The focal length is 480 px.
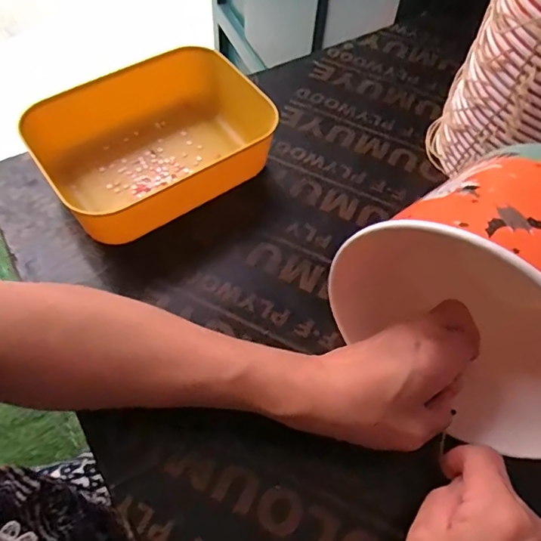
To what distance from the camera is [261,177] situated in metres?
0.446

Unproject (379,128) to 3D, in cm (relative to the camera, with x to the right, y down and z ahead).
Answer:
(11.1, -14.3, 49.1)

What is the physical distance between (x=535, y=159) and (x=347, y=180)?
0.184 m

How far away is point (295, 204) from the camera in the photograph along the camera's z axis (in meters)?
0.436

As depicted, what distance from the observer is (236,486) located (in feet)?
1.015

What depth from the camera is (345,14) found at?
0.776 metres

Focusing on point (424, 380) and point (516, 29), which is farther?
point (516, 29)

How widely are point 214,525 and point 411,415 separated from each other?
0.138 meters

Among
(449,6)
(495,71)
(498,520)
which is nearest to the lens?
(498,520)

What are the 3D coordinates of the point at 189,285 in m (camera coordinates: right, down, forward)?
(-0.065, 0.012, 0.385)

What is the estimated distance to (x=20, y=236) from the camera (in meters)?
0.406

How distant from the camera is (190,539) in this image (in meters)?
0.295

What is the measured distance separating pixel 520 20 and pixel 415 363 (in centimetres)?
24.2

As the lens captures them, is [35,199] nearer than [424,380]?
No

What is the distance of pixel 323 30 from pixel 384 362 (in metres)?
0.708

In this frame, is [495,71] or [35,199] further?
[35,199]

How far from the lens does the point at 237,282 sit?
0.385 meters

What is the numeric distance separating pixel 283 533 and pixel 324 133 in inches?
14.11

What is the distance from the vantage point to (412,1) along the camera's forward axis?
0.587 meters

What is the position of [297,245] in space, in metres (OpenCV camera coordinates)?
(0.023, -0.021, 0.410)

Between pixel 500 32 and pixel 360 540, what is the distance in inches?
14.28

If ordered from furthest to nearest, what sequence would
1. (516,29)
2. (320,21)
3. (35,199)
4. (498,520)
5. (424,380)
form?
1. (320,21)
2. (35,199)
3. (516,29)
4. (424,380)
5. (498,520)

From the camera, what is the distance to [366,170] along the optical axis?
0.465 metres
